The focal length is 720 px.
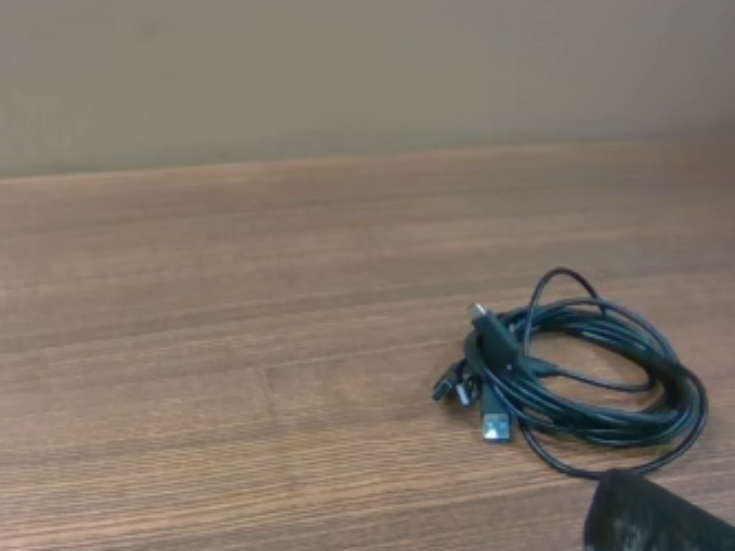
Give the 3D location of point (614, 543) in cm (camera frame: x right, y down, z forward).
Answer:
(3.0, 3.4, 9.7)

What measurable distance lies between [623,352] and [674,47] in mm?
399

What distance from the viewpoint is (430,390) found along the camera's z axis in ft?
1.27

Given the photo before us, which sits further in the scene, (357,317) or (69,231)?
(69,231)

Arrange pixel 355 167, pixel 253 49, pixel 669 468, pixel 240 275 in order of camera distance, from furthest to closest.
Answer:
pixel 355 167 > pixel 253 49 > pixel 240 275 > pixel 669 468

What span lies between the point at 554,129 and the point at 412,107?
14.7 centimetres

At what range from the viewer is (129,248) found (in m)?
0.48

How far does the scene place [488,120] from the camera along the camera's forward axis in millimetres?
683

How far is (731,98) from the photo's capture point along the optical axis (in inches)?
29.64

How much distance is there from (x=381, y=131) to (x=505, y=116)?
11.9 centimetres

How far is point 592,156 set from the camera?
26.99 inches

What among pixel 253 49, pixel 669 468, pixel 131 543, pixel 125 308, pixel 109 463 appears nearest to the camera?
pixel 131 543

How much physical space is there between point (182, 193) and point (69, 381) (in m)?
0.23

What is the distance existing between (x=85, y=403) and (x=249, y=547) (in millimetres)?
120

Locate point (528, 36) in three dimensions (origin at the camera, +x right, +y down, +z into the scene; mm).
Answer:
(138, -210, 650)

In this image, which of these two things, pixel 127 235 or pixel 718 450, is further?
pixel 127 235

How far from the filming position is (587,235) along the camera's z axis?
549mm

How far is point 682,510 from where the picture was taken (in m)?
0.09

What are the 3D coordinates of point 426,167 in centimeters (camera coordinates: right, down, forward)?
(4.9, -9.5, 63.7)

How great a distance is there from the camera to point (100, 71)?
0.55 meters

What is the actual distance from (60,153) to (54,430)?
319mm

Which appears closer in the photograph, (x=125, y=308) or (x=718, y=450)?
(x=718, y=450)

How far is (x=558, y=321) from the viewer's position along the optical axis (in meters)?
0.44
